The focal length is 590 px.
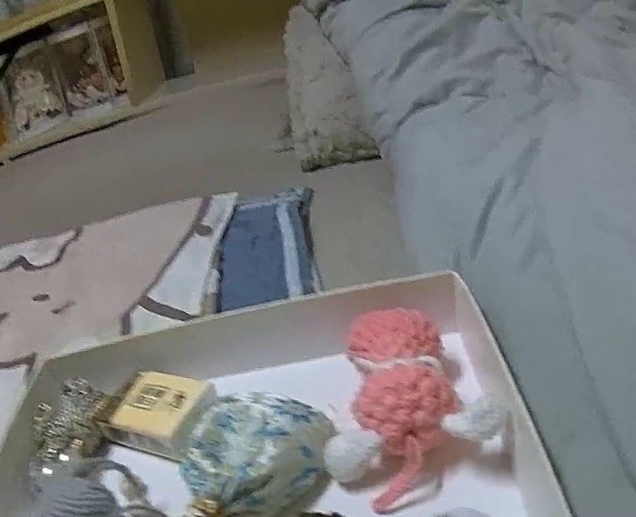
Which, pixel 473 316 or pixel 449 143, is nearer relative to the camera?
pixel 473 316

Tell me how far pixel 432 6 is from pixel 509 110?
0.27 metres

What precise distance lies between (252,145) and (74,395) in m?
0.60

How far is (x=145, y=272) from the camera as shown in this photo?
0.57m

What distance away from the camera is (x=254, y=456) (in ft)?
0.97

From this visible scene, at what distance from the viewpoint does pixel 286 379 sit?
40.0 centimetres

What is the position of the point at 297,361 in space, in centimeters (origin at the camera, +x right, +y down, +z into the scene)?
(-1.4, 7.2, 41.2)

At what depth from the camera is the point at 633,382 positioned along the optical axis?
223 millimetres

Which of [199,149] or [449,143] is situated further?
[199,149]

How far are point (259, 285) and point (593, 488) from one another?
34.6 cm

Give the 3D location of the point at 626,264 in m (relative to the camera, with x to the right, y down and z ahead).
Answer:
(0.149, -0.003, 0.261)

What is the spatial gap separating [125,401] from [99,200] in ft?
1.76

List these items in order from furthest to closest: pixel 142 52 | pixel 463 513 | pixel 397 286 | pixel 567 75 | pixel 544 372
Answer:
1. pixel 142 52
2. pixel 567 75
3. pixel 397 286
4. pixel 544 372
5. pixel 463 513

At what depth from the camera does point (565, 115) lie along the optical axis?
415mm

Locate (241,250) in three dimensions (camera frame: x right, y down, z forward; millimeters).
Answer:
(-74, -9, 570)

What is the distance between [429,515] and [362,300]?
0.16m

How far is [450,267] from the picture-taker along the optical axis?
429 millimetres

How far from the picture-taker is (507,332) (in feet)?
1.12

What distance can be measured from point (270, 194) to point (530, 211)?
423 millimetres

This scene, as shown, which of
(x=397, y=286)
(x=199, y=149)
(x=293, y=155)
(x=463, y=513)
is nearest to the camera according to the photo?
(x=463, y=513)

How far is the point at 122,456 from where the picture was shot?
364mm

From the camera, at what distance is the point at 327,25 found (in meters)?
0.80

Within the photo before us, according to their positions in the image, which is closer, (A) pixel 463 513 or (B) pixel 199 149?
(A) pixel 463 513
